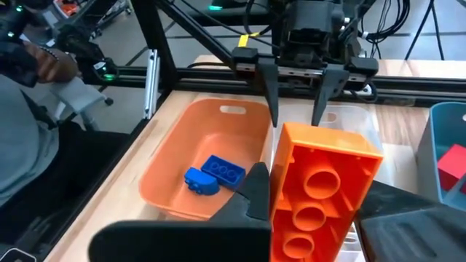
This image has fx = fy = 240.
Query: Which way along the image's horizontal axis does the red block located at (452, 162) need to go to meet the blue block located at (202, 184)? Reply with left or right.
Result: left
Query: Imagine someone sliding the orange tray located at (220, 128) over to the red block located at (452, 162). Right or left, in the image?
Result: right
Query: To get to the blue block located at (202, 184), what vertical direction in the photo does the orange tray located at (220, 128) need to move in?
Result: down
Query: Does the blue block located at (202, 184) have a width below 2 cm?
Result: nope
